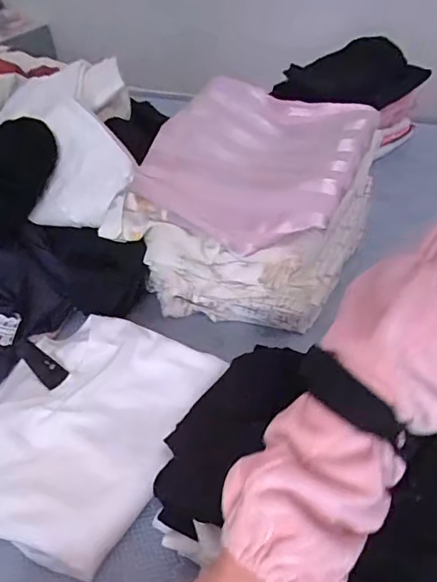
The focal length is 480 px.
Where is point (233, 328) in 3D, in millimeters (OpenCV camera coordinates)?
(18, 49, 614)

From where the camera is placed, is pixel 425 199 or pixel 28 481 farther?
pixel 425 199

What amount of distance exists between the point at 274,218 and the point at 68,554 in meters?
0.360

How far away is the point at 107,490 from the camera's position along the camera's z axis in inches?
16.57

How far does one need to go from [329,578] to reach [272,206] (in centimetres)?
34.9

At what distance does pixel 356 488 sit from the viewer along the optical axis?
25.6 centimetres

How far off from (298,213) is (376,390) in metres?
0.249

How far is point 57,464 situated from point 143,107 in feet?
2.149

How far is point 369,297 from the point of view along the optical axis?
294 millimetres

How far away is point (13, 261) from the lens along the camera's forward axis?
1.973 ft

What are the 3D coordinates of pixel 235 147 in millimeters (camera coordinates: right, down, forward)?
(19, -170, 594)

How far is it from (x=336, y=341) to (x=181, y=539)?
21.4 cm

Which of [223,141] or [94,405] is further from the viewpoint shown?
[223,141]

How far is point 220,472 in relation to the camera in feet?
1.334

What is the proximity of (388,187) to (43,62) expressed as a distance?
93.7cm

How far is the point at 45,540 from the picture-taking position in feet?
1.265

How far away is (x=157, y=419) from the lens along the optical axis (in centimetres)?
48.5

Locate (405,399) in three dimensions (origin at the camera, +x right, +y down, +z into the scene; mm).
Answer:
(101, 59, 260)

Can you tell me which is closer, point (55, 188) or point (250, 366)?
point (250, 366)

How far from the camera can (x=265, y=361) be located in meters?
0.460

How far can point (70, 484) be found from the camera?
42.5cm

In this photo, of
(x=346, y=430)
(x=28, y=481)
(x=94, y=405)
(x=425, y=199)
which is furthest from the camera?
(x=425, y=199)

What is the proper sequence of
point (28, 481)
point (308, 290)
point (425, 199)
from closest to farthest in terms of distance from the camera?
1. point (28, 481)
2. point (308, 290)
3. point (425, 199)
